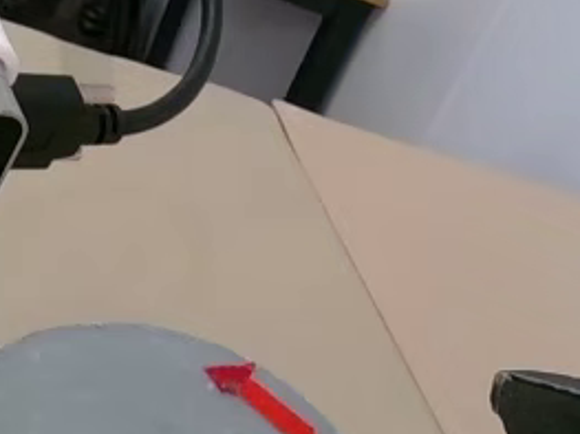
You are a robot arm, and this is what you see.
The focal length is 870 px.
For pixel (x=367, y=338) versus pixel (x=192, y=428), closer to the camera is pixel (x=192, y=428).
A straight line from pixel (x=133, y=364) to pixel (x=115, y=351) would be 0.1 inches long.
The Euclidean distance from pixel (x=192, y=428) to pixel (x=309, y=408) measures 0.7 inches.
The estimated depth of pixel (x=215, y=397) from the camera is 4.0 inches.
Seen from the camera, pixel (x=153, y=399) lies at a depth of 3.9 inches.
